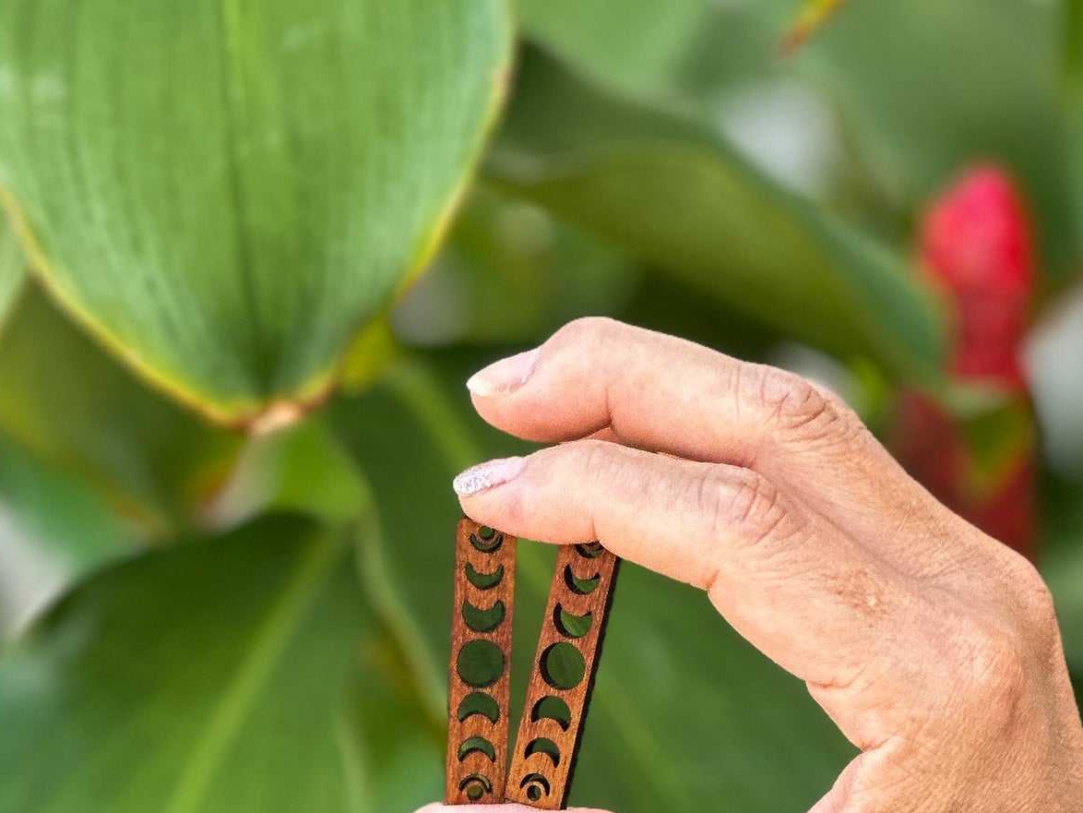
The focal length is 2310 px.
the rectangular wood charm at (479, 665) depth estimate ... 0.407 meters
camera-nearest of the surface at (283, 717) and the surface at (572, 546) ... The surface at (572, 546)
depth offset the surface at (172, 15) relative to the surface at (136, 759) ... -0.096 meters
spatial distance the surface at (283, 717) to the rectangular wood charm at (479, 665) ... 0.182 meters
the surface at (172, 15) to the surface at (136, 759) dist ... 0.184 meters
